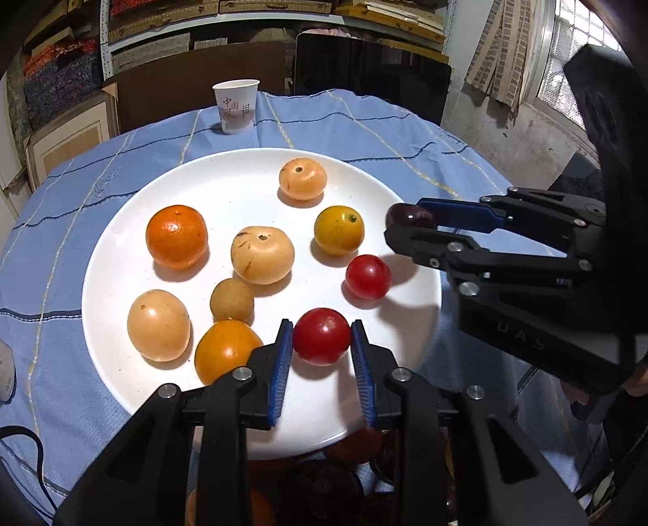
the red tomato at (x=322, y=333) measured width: 1.1 inches
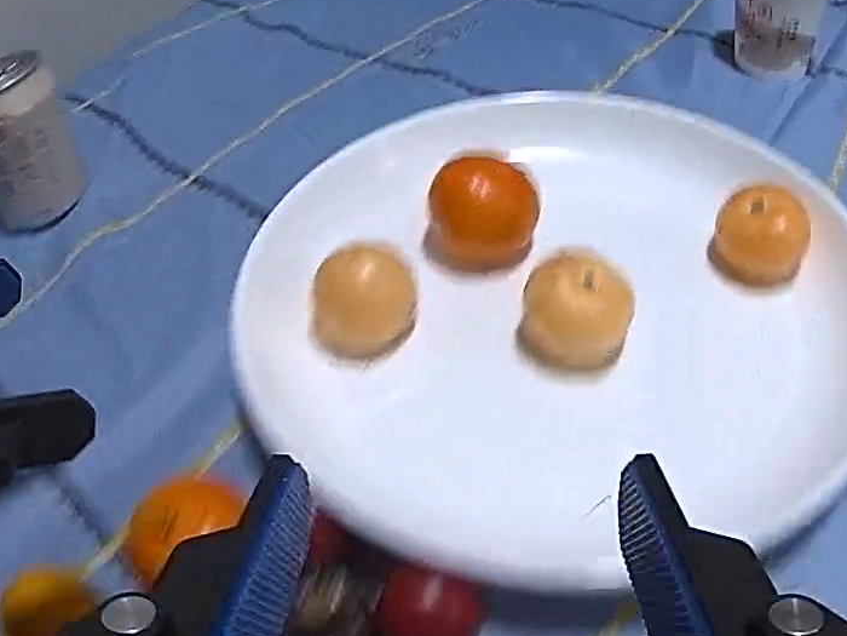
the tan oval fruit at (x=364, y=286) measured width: 1.5 inches
